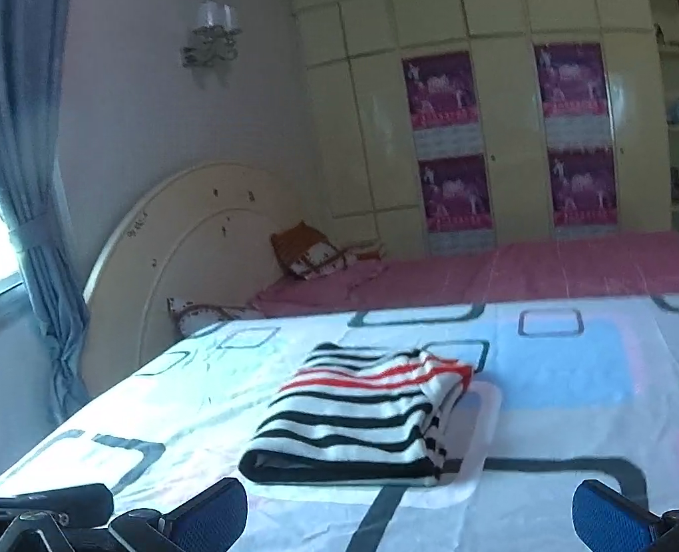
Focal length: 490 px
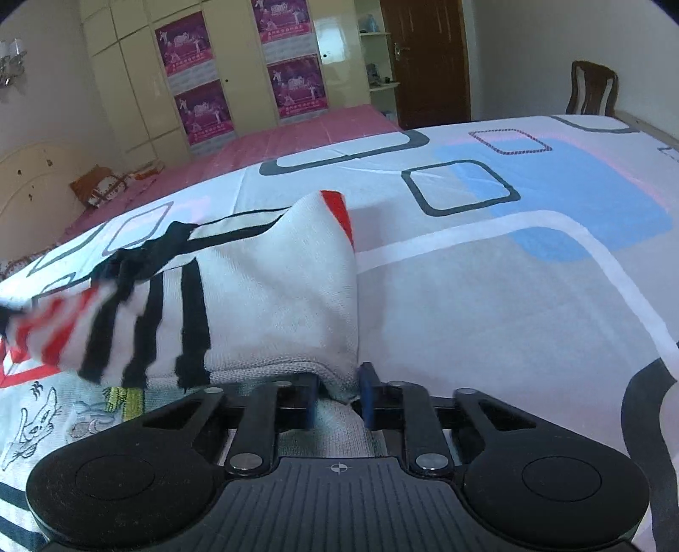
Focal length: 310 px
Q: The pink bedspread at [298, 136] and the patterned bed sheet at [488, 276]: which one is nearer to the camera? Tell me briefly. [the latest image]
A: Looks like the patterned bed sheet.
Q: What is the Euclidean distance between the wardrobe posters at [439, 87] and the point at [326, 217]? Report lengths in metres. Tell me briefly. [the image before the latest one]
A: 1.03 metres
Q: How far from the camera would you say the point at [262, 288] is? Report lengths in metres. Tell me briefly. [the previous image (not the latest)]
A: 2.17 metres.
